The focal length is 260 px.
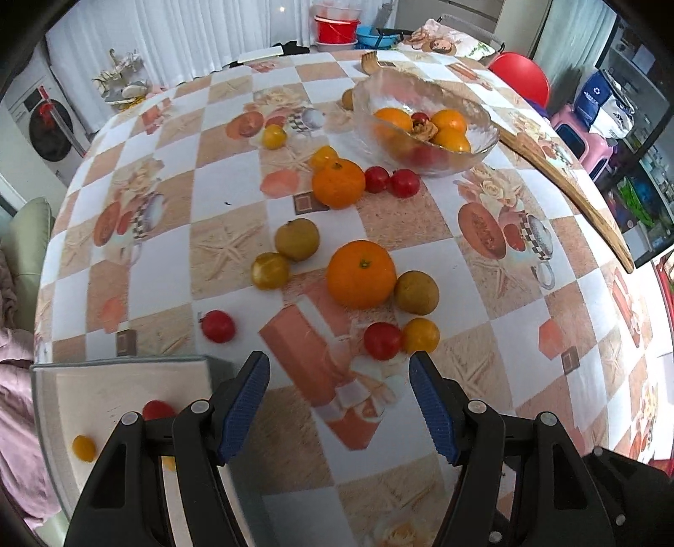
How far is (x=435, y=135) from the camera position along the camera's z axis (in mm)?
181

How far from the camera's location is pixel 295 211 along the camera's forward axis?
180mm

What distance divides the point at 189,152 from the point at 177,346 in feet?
0.629

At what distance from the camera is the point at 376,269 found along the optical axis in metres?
0.133

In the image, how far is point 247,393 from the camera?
0.086 m

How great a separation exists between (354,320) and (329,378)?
38 millimetres

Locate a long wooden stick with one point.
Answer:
(565, 181)

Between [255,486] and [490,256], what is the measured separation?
0.729 feet

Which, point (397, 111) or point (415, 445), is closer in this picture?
point (415, 445)

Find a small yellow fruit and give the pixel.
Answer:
(83,447)

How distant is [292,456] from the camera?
0.408ft

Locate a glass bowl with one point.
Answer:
(472,122)

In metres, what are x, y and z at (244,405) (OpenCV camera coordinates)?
(-0.034, 0.043, 0.082)

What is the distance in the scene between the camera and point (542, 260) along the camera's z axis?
17.4cm

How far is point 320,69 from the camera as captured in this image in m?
0.268

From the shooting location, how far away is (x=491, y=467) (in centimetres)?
4.6

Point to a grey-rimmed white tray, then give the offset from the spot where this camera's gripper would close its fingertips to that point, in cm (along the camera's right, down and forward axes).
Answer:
[122, 364], offset (-12.5, 1.0, -2.4)

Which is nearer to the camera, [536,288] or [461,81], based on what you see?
[536,288]

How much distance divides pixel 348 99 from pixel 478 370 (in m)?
0.271

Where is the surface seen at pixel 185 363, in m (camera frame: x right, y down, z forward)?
(-0.077, 0.038, 0.109)

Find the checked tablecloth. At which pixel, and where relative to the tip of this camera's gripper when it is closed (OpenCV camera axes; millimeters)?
(236,185), offset (-83, -117, 57)

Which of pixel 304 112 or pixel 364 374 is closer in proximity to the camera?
pixel 364 374
